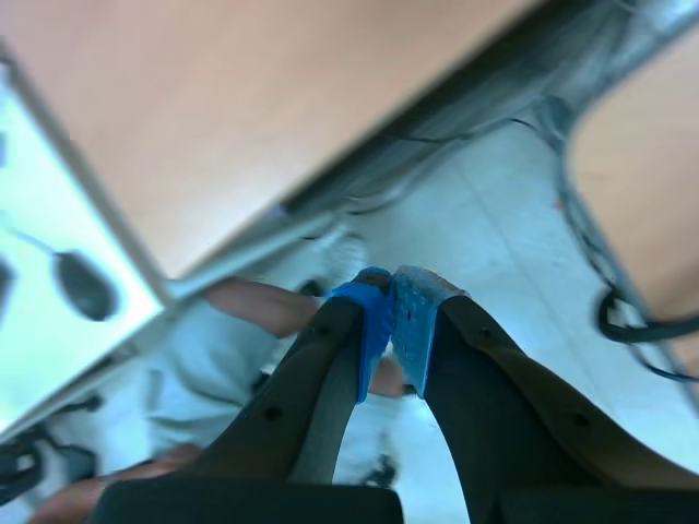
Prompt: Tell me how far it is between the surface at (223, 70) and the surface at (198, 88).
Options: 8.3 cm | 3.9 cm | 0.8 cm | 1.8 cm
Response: 3.9 cm

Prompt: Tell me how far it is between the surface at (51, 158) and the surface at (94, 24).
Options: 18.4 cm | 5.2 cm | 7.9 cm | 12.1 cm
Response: 18.4 cm

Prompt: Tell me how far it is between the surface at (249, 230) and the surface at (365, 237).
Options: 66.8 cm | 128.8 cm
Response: 66.8 cm

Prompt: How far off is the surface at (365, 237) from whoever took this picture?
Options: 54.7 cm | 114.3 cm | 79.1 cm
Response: 114.3 cm

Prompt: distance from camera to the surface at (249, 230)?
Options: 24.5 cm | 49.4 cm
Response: 49.4 cm

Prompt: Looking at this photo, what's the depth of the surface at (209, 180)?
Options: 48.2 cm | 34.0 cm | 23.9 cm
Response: 48.2 cm

